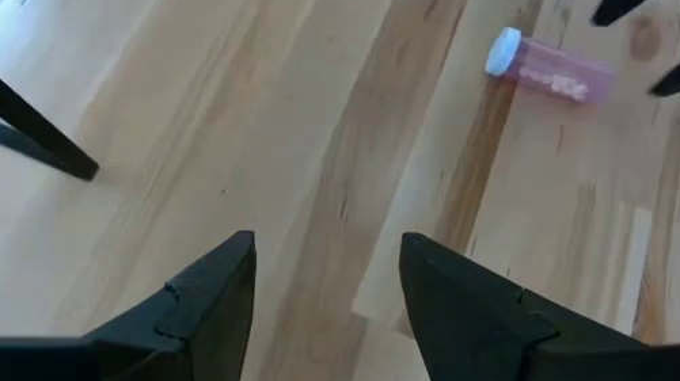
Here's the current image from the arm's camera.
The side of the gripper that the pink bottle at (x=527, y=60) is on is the right.
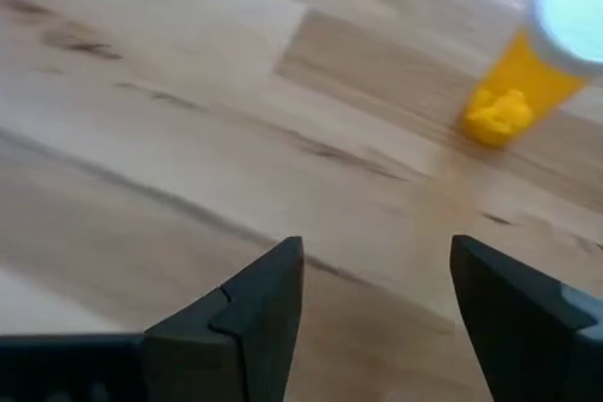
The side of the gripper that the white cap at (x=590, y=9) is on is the right.
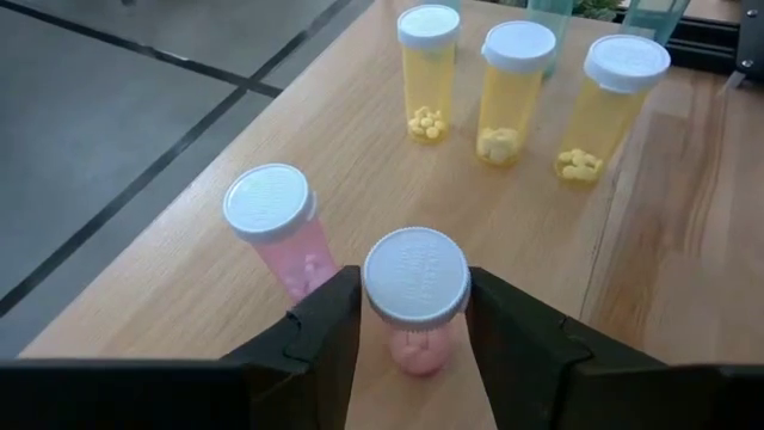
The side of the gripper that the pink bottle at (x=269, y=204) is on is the left.
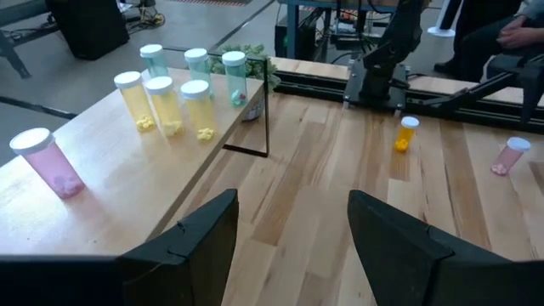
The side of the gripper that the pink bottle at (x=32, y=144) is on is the left.
